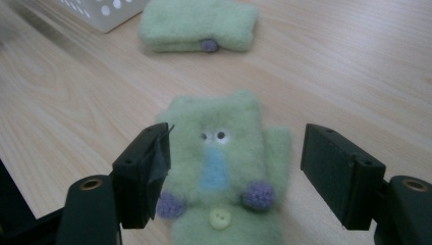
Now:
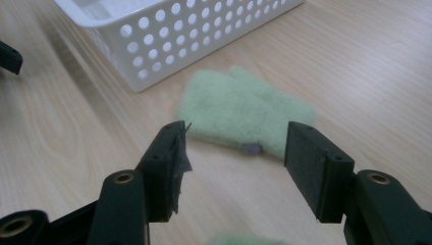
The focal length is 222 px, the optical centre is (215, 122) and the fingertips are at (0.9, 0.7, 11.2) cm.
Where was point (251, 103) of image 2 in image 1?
[201, 9]
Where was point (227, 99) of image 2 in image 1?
[181, 11]
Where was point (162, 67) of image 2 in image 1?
[123, 5]
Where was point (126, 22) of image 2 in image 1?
out of view
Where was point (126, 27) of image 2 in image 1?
out of view
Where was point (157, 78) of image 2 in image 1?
[121, 18]
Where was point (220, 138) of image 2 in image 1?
[179, 41]
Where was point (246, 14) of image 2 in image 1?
out of view
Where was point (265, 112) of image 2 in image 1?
[214, 14]
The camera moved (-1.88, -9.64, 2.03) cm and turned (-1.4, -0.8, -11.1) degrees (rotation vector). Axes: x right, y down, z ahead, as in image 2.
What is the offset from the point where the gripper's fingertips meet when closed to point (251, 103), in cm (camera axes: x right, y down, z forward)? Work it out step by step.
Match in image 1: (201, 9)
Lens distortion: small
Without the rotation = (201, 9) rotated by (1.4, 0.8, 11.1) degrees = (227, 2)
Parallax in y = 2 − 103 = -101 px
Pixels from centre = 2 − 122 = -120 px
Depth = (focal length × move down − pixels from centre × move ahead) / parallax = (222 × (-9.64) − (-120) × 2.03) / (-101) = (-2140.08 − (-243.6)) / (-101) = -1896.48 / (-101) = 18.8 cm
Right of the camera = (x − centre x) × depth / focal length = (251 − 215) × 18.8 / 222 = 3.0 cm
Down from the camera = (y − centre y) × depth / focal length = (103 − 122) × 18.8 / 222 = -1.6 cm
From the fingertips = (right, down, depth) − fingertips = (3.0, -1.6, 18.8) − (0.9, 0.7, 11.2) = (2.1, -2.3, 7.6) cm
Would the fingertips close on that exact spot? no
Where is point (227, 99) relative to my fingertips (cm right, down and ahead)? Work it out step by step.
Match in image 1: (181, 11)
Lens distortion: small
Without the rotation = (181, 11) rotated by (1.4, 0.8, 11.1) degrees = (206, 0)
Parallax in y = 0 − 99 = -99 px
Pixels from centre = 0 − 122 = -122 px
Depth = (focal length × move down − pixels from centre × move ahead) / parallax = (222 × (-9.64) − (-122) × 2.03) / (-99) = (-2140.08 − (-247.66)) / (-99) = -1892.42 / (-99) = 19.1 cm
Right of the camera = (x − centre x) × depth / focal length = (227 − 215) × 19.1 / 222 = 1.0 cm
Down from the camera = (y − centre y) × depth / focal length = (99 − 122) × 19.1 / 222 = -2.0 cm
From the fingertips = (right, down, depth) − fingertips = (1.0, -2.0, 19.1) − (0.9, 0.7, 11.2) = (0.1, -2.7, 7.9) cm
Would the fingertips close on that exact spot? no
